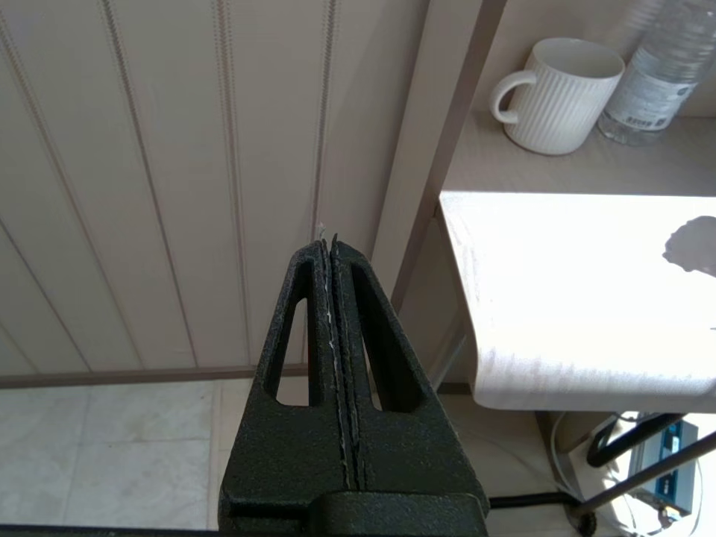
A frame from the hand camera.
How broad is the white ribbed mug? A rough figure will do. approximately 103 millimetres
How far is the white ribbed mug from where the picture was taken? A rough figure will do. approximately 510 millimetres
